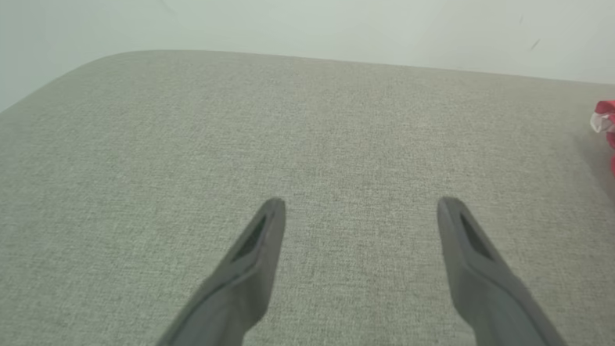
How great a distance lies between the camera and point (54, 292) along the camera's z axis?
198mm

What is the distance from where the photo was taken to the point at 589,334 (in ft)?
0.529

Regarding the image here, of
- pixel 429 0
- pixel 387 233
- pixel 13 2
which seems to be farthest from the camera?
pixel 13 2

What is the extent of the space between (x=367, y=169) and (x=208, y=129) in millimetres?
132

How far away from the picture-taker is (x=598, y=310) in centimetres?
17.1

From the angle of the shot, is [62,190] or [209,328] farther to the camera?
[62,190]

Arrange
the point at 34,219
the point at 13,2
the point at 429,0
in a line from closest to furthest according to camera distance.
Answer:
the point at 34,219
the point at 429,0
the point at 13,2

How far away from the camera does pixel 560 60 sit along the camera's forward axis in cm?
58.0

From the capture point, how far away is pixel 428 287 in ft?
0.613

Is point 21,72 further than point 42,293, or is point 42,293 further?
point 21,72

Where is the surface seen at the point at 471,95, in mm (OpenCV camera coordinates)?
(164, -79, 365)

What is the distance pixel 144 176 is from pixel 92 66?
10.53 inches

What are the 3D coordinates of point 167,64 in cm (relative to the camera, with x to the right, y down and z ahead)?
(-15.5, -12.0, 44.8)

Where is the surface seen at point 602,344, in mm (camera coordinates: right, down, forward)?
(142, 83, 157)

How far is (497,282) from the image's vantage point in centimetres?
7.1

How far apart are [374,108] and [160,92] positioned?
200 mm

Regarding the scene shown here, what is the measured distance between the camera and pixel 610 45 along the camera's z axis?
21.80 inches

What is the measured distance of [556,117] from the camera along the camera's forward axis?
1.056 ft

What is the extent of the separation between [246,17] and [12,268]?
51.2 centimetres

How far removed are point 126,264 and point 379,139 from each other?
18.6 cm

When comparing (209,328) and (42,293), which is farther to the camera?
(42,293)

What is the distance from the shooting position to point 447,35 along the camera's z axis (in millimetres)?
592

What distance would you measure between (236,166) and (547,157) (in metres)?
0.230
